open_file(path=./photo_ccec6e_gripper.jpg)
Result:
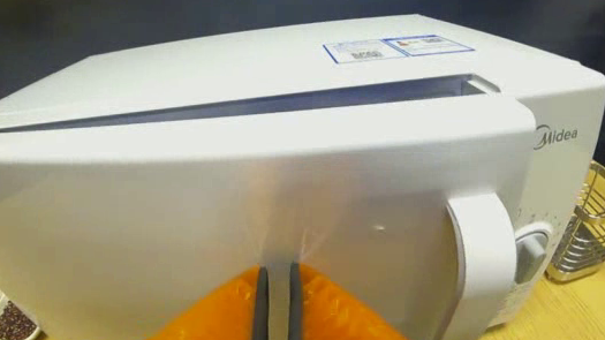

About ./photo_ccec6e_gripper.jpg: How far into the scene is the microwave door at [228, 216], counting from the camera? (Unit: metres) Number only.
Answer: 0.133
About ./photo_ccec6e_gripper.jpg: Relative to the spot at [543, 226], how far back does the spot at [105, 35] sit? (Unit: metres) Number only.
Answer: 0.281
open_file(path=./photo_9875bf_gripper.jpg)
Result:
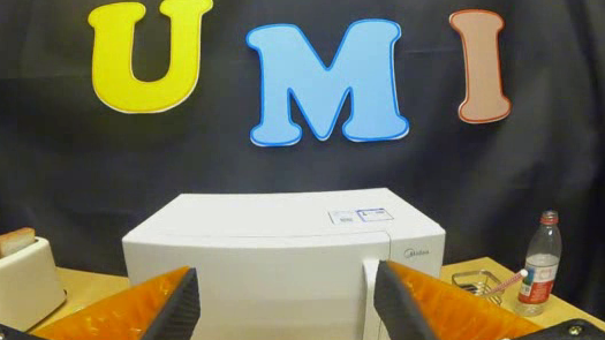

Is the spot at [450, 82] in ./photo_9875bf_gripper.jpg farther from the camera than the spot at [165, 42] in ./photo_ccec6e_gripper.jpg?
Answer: Yes
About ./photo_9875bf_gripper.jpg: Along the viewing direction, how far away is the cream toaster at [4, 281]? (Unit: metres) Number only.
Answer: 0.424
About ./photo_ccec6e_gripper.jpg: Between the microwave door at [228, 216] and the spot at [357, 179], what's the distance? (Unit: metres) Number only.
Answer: 0.048
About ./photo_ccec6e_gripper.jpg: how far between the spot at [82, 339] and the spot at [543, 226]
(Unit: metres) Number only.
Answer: 0.320
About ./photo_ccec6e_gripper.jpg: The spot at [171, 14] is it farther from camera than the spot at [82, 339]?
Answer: Yes
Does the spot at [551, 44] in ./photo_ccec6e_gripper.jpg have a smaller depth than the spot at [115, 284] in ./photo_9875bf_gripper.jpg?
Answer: Yes
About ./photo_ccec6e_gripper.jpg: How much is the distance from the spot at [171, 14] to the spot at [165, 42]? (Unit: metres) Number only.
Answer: 0.045
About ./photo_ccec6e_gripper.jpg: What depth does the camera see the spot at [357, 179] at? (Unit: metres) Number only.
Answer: 0.123
